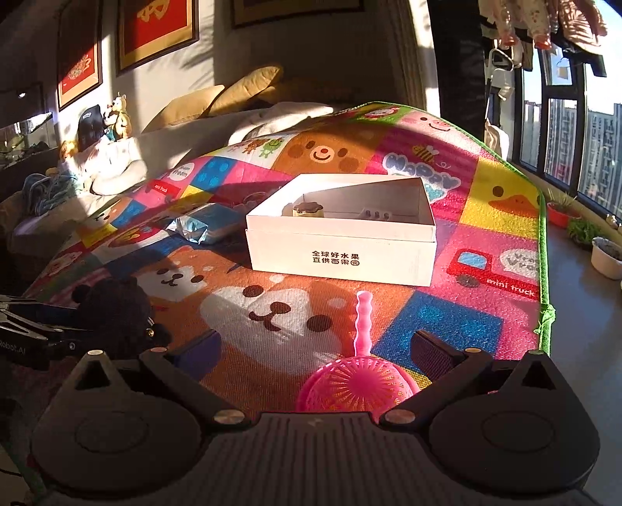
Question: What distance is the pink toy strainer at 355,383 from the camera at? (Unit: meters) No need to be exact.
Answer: 0.16 m

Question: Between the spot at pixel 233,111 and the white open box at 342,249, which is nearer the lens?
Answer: the white open box at 342,249

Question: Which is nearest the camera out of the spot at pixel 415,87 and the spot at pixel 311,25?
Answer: the spot at pixel 415,87

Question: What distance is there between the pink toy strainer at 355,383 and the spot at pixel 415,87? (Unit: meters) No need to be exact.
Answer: 0.95 m

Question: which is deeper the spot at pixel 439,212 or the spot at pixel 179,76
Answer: the spot at pixel 179,76

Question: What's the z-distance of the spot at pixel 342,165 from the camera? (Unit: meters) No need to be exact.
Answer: 0.54 m

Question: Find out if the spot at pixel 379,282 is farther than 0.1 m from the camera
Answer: yes

